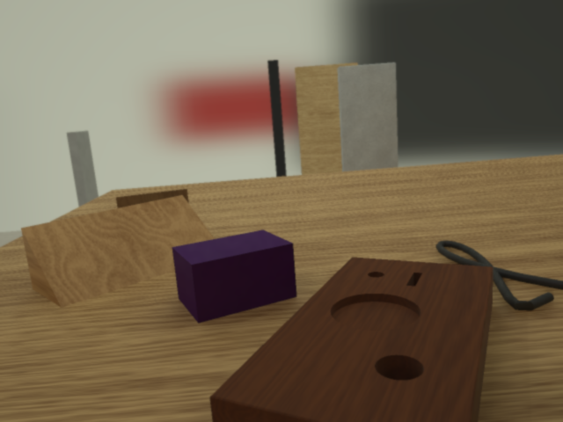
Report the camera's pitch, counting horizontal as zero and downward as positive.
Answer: 12°
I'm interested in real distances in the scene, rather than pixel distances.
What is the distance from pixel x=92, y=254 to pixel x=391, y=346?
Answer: 10 in
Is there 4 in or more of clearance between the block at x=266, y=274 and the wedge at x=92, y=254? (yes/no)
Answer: No
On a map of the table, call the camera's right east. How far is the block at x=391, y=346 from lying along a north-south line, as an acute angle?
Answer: 27°
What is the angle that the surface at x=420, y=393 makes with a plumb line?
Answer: 90°
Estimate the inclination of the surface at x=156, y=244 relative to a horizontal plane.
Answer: 40°
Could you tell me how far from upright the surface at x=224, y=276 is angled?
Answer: 0°
